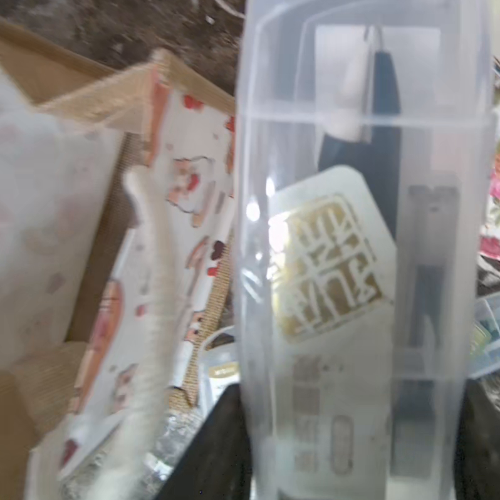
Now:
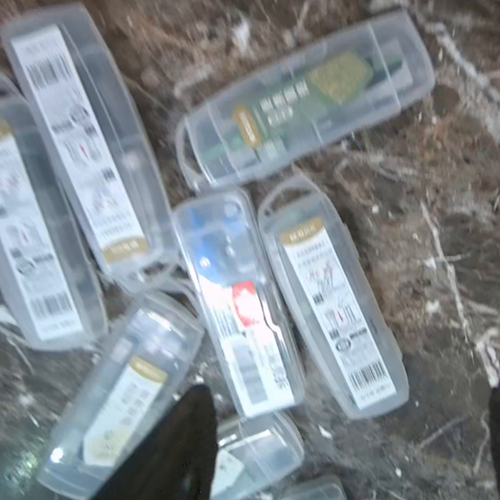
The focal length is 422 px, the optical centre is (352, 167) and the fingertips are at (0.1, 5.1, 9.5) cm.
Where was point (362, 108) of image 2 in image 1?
[482, 361]
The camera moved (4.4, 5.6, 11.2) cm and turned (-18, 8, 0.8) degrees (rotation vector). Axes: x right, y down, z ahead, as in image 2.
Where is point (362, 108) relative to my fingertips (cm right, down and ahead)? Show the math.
Same point in image 1: (482, 361)
Lens distortion: small, but non-square pixels can throw off triangulation
Depth ≈ 21.8 cm
Right of the camera ≈ 0.5 cm
Down from the camera ≈ -2.8 cm
From the fingertips = (right, down, depth) − fingertips = (0.5, -2.8, 21.8) − (0.1, 5.1, 9.5) = (0.4, -7.9, 12.3) cm
Between the fingers? no
